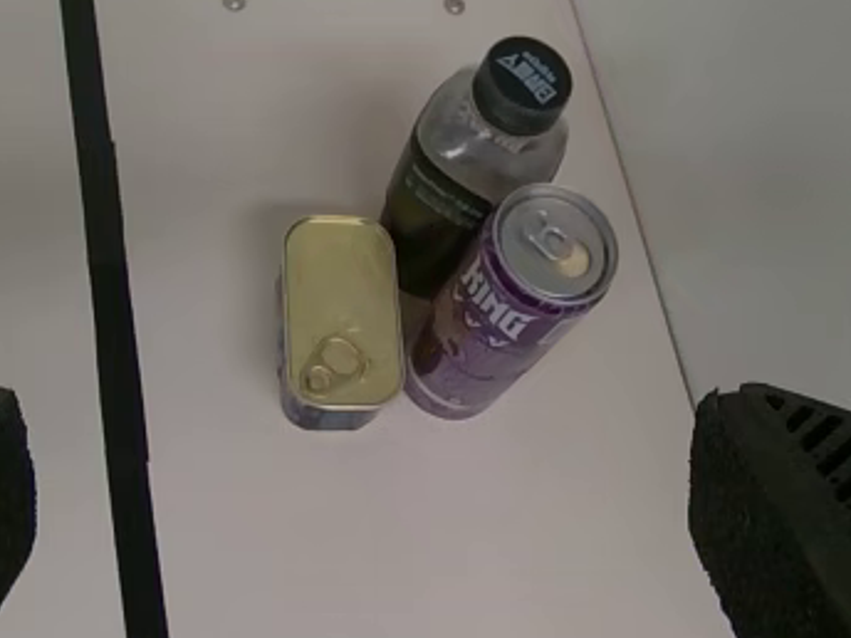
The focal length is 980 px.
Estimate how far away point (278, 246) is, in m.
0.527
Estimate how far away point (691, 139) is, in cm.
54.5
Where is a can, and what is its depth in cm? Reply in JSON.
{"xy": [456, 364], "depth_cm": 45.7}
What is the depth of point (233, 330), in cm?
50.2
